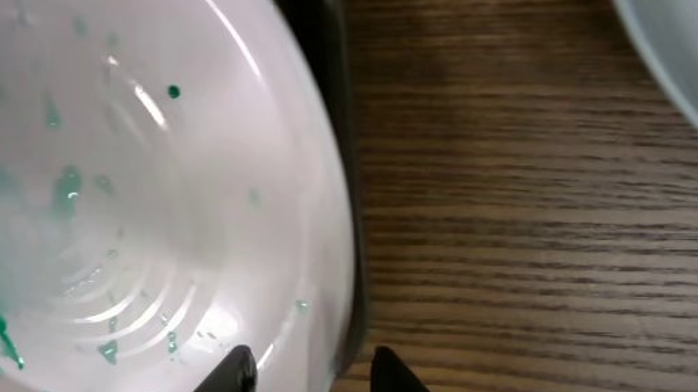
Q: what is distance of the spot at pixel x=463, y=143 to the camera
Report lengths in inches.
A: 4.0in.
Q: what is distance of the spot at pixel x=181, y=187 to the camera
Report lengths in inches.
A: 4.5in.
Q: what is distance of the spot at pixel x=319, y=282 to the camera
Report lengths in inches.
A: 4.5in.
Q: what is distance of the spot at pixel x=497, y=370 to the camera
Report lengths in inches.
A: 5.0in.
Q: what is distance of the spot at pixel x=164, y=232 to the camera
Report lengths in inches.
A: 4.7in.
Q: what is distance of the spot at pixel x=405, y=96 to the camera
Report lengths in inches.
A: 3.9in.
